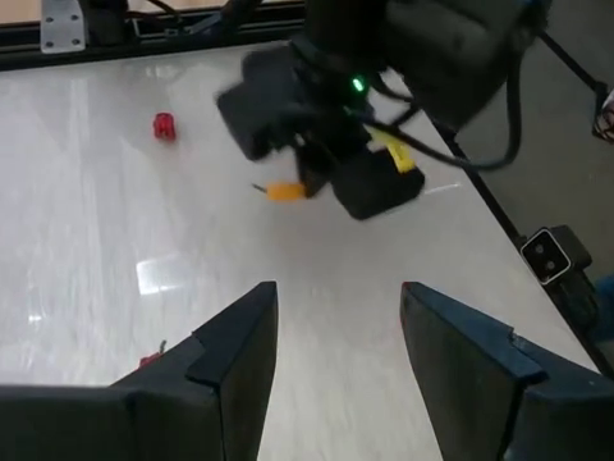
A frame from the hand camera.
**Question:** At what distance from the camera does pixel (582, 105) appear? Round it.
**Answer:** 186 cm from the camera.

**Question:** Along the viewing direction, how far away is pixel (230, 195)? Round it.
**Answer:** Somewhere near 43 cm.

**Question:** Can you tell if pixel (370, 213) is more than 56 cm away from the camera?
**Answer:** no

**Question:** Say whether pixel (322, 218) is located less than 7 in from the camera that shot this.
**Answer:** no

